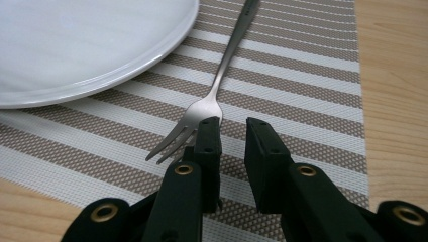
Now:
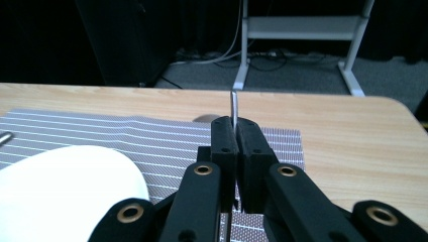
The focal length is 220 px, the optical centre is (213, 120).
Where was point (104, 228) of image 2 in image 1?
on the gripper
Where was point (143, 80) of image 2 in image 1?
out of view
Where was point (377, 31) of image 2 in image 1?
out of view
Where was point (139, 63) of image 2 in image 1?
out of view
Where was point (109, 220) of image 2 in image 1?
on the gripper
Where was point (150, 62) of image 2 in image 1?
out of view
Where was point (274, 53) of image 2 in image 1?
out of view
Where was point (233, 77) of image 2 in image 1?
out of view
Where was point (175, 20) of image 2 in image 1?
out of view
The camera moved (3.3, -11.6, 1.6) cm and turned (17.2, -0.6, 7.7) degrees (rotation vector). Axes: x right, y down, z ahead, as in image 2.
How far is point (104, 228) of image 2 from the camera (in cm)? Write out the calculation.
Match in image 1: it moves with the camera, so can't triangulate
Estimated depth ≈ 5.0 cm
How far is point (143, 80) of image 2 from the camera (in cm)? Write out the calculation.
Match in image 1: out of view, so can't triangulate
Estimated depth ≈ 151.4 cm
